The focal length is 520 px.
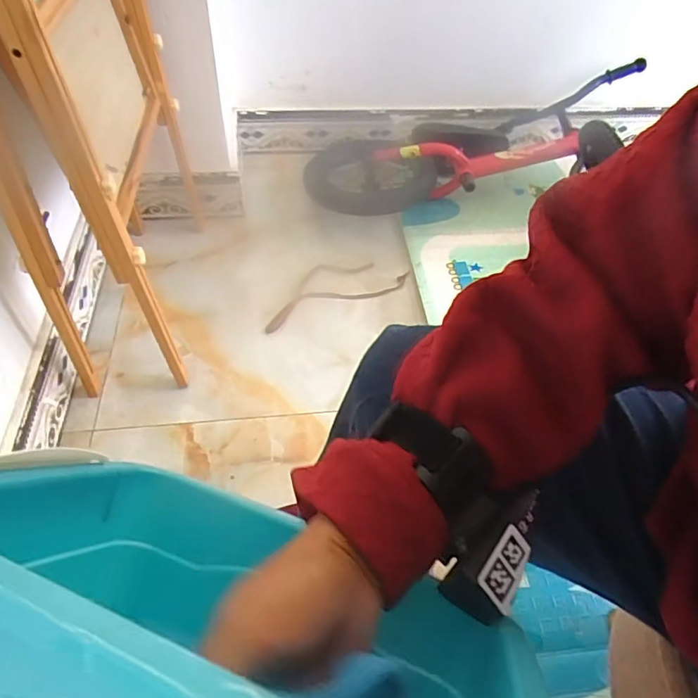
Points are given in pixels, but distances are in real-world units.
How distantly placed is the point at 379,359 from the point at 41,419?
0.597 metres

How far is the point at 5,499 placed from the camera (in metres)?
0.223

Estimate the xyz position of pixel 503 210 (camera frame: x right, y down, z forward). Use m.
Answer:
(0.363, -0.325, 1.233)

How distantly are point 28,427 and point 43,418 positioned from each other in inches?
1.53

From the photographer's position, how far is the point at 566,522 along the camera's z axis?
33.7 centimetres

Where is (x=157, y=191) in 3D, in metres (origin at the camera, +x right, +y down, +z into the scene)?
(-0.393, -0.325, 1.080)

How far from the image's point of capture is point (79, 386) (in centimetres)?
84.1

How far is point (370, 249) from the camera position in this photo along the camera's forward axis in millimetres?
1163

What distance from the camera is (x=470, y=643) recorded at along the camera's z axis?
25.7cm

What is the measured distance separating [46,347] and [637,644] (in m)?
0.799

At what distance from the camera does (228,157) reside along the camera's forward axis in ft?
3.389

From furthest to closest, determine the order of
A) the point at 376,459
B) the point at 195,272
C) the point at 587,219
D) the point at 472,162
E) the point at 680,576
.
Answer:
the point at 472,162, the point at 195,272, the point at 680,576, the point at 587,219, the point at 376,459

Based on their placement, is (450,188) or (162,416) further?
(450,188)

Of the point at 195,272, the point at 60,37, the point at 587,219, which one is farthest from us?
the point at 195,272

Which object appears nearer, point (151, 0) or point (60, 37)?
point (60, 37)

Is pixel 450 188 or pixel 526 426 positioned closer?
pixel 526 426

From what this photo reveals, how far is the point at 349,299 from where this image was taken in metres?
1.012

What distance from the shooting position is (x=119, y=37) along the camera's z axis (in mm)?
779

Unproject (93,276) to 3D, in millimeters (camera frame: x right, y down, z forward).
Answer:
(-459, -131, 941)

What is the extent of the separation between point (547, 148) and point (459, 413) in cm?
117.0

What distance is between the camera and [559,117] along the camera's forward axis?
1.434 m

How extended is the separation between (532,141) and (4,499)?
1.559m

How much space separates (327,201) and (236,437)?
65.8 cm
